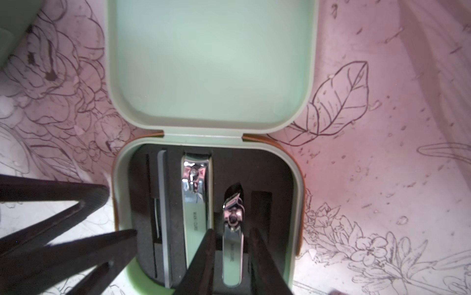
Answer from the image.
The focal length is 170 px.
Prompt: Scanning the photo from top to bottom, do you reach the file after the small clipper @ (232, 253)?
Response: no

Prompt: Tearing strips off a print of this image starting at its top, which of the small clipper @ (232, 253) or the file is torn away first?
Response: the file

Prompt: If air were blown at the file from the outside inward toward the photo's middle, which way would the file be pushed, left or right?
Response: right

Prompt: After exchanging the two side halves of this picture, would the right half contain the file?
Response: yes

